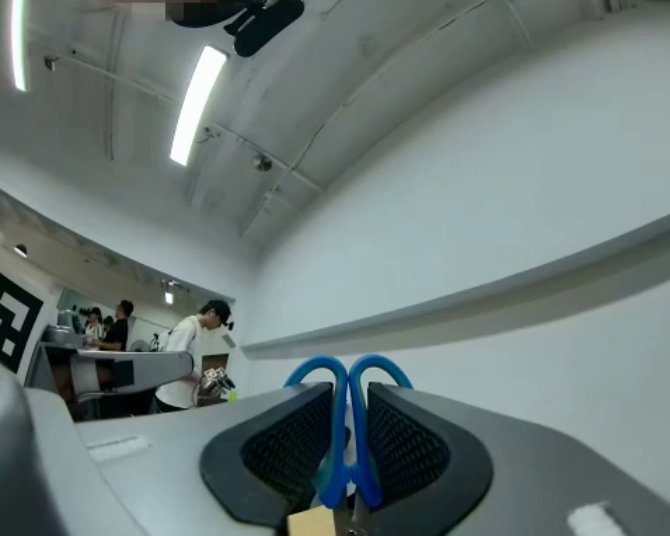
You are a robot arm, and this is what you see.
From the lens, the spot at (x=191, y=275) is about 241 cm away.
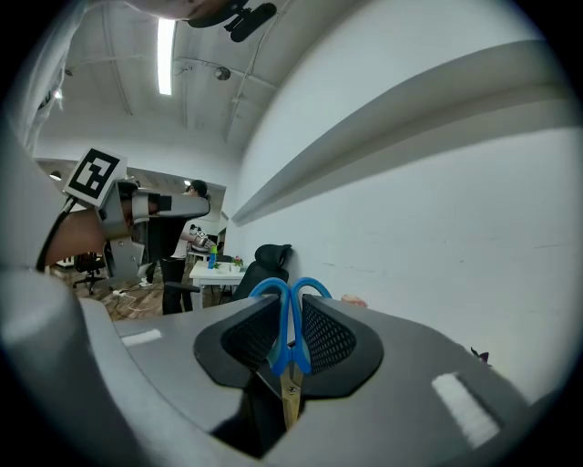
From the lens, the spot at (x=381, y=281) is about 37 cm away.
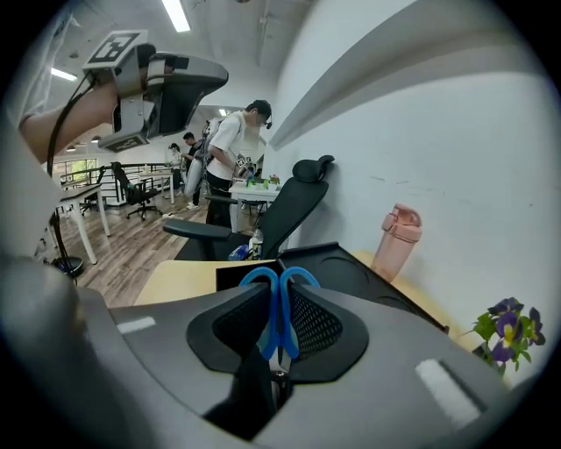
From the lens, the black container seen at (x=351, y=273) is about 19 cm away.
